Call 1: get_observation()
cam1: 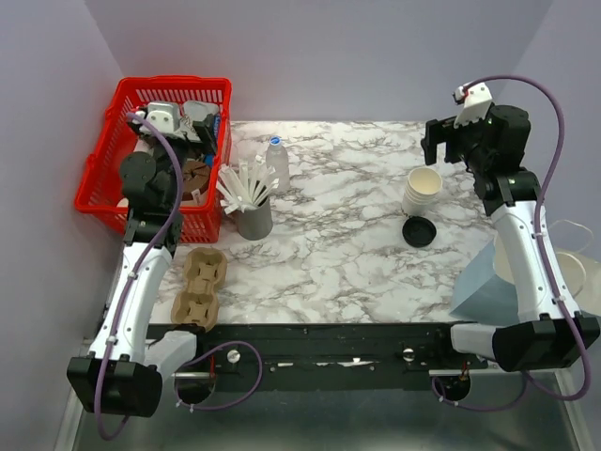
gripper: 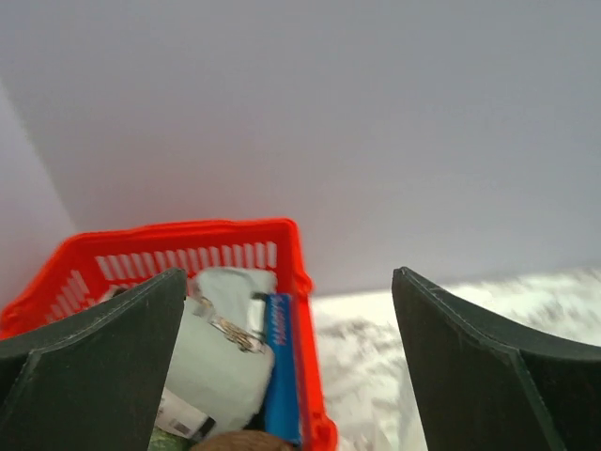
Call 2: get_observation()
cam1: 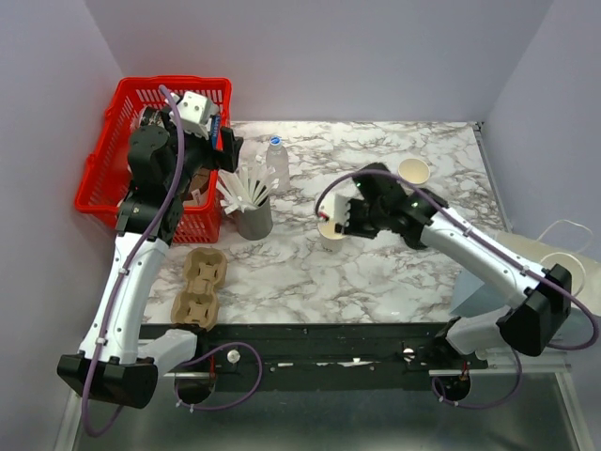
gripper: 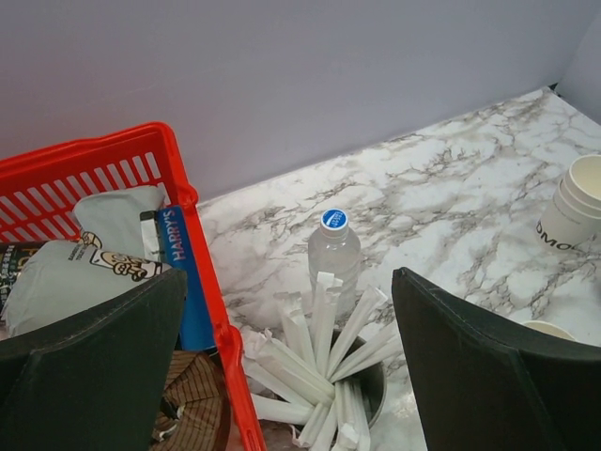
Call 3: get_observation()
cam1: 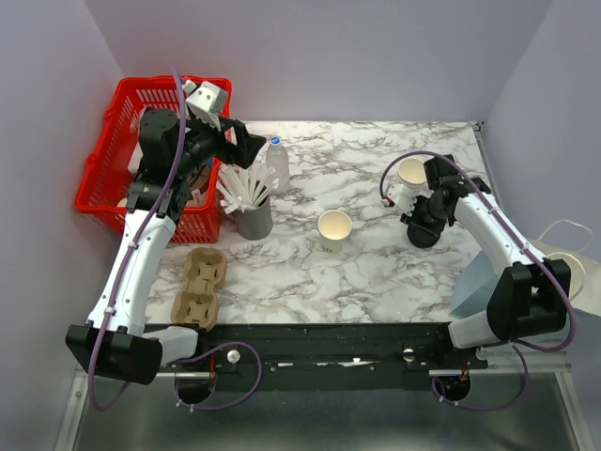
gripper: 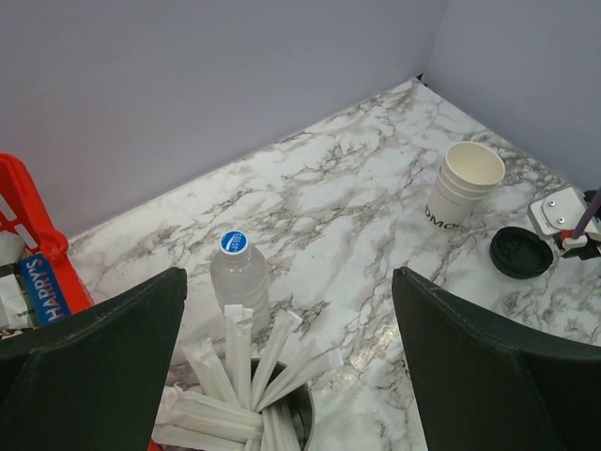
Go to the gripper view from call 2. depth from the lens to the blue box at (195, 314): 34.8cm
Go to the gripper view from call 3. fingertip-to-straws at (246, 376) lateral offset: 4.6cm left
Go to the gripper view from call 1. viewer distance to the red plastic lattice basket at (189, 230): 50.8cm
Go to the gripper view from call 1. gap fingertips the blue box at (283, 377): 26.1cm
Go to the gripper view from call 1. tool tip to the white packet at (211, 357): 22.3cm
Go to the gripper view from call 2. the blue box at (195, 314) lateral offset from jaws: 9.5cm left
